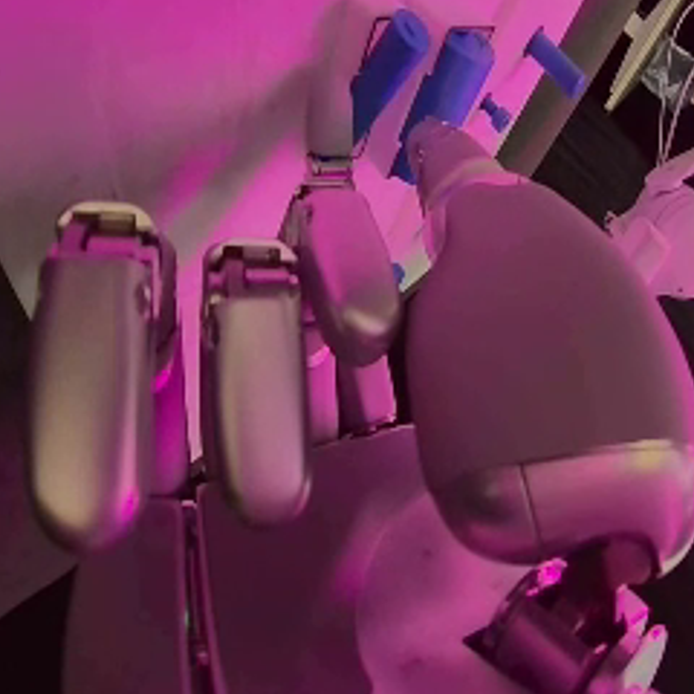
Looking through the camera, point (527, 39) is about 20 centimetres away.
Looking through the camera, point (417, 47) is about 10 centimetres away.
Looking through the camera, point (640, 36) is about 97 centimetres away.
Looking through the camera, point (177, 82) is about 9 centimetres away.
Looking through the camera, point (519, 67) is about 22 centimetres away.
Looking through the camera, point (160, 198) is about 11 centimetres away.
